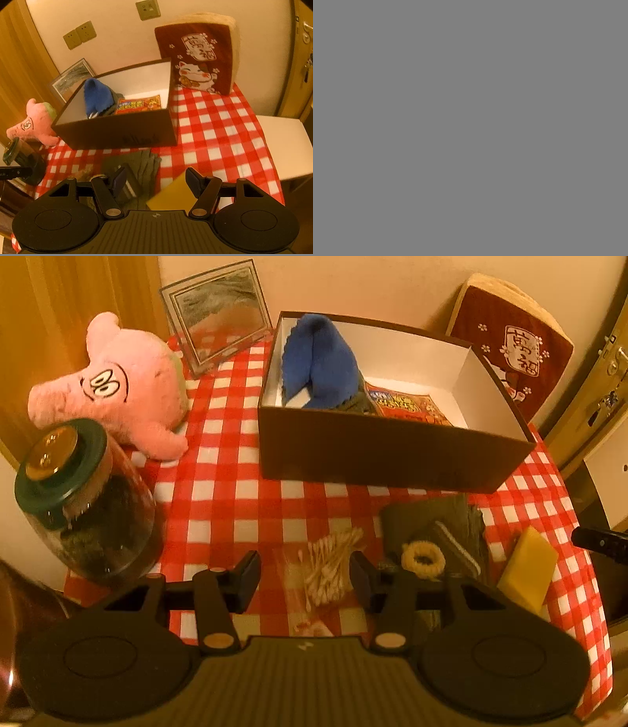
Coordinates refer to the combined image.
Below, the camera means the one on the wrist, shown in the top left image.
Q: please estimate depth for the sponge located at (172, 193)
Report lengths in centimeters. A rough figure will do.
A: approximately 24 centimeters
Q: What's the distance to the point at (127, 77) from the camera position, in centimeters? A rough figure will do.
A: approximately 47 centimeters
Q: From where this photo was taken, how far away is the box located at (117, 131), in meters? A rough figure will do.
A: approximately 0.32 meters
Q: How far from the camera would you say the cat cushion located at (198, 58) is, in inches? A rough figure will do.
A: approximately 14 inches
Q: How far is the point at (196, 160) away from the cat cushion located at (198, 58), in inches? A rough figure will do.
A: approximately 11 inches
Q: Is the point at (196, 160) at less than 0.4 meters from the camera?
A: yep
